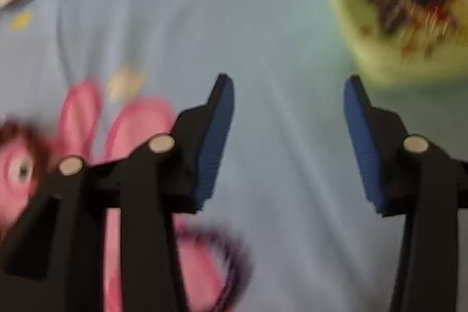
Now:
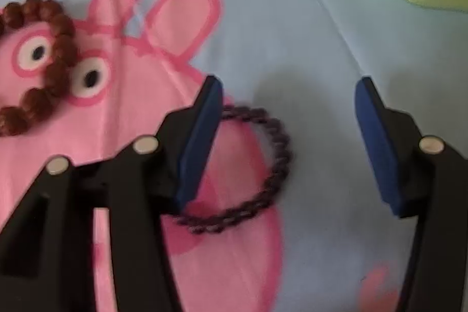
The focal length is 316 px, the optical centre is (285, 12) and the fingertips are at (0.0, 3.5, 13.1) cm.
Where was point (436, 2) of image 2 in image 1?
[408, 80]
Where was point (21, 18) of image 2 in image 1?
[4, 137]
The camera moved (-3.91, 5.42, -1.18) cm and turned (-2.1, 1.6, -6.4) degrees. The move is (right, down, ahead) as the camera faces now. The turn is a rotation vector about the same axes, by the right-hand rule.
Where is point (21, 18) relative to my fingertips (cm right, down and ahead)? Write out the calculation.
Match in image 1: (4, 137)
Lens distortion: too large to triangulate
Depth by eye ≈ 14.5 cm
Right of the camera ≈ -16.5 cm
Down from the camera ≈ 0.4 cm
Offset = (right, down, depth) − fingertips = (-16.5, 0.4, 14.5) − (0.0, 3.5, 13.1) = (-16.5, -3.1, 1.4) cm
Would closing now pinch that exact spot? no
